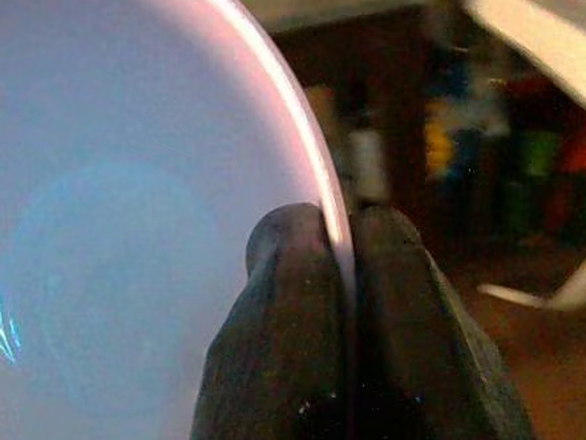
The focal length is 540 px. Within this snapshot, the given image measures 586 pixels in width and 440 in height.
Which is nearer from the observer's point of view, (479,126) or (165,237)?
(165,237)

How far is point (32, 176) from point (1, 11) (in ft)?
0.133

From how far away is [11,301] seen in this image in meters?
0.137

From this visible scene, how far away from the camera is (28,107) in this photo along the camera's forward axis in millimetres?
125

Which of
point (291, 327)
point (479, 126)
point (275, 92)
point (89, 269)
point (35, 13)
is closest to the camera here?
point (291, 327)

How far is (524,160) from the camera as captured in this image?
3.318 feet

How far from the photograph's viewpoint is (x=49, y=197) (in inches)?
5.28

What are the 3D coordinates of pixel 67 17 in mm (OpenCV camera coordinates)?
(-47, -42, 109)

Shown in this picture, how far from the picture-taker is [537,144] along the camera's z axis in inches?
38.72

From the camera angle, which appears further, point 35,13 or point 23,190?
point 23,190

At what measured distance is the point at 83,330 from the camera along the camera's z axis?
134mm

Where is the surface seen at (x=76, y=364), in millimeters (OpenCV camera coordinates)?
(-54, 36, 134)

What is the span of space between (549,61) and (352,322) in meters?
0.431

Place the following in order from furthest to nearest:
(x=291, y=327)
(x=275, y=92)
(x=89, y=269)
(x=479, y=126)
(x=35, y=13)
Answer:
1. (x=479, y=126)
2. (x=89, y=269)
3. (x=35, y=13)
4. (x=275, y=92)
5. (x=291, y=327)

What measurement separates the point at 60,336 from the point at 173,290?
3.4 centimetres

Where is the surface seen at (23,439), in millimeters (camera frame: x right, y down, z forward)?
(-67, 54, 132)

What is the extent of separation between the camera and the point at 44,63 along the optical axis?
0.388ft

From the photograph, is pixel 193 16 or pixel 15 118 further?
pixel 15 118

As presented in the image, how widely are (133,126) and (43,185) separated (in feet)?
0.103

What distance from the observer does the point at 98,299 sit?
133mm

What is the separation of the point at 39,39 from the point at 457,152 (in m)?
0.877

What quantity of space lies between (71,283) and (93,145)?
0.035 m

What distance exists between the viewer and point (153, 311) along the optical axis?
0.130m
